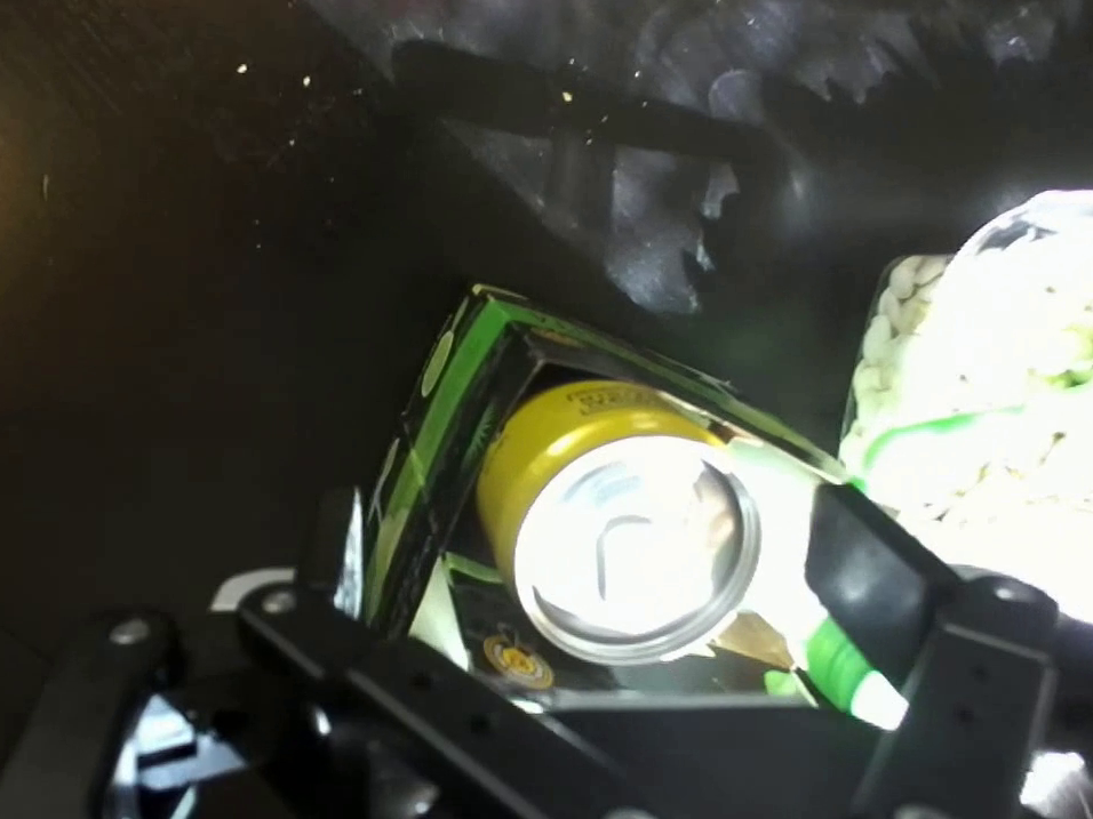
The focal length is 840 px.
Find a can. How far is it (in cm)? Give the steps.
Position in the image: (615, 510)
Edges: (558, 386), (679, 655)
Apparent size = sqrt((679 - 558)**2 + (655 - 386)**2) = 295 px
Real size ~ 6.5 cm
Distance from the camera = focal length * real size / apparent size = 840 * 6.5 / 295 = 18.5 cm
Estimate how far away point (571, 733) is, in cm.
8.3
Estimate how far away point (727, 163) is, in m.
0.300
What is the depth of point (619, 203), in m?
0.301
